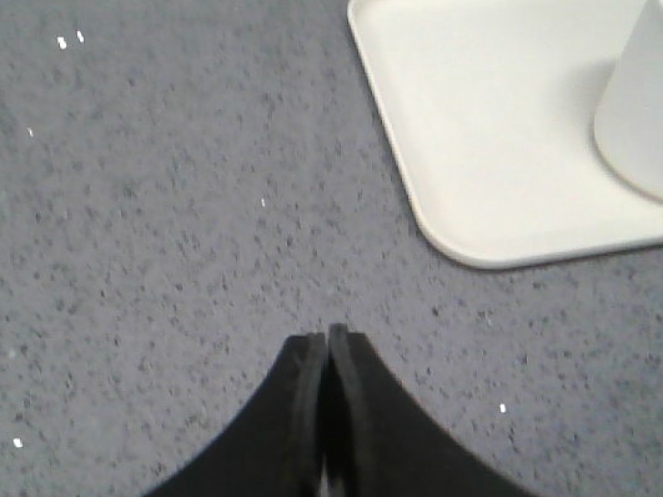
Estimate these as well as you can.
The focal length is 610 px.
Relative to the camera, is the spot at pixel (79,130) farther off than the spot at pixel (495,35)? No
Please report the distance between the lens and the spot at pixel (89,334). About 10.3 in.
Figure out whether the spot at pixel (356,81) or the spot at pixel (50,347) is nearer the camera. I'd say the spot at pixel (50,347).
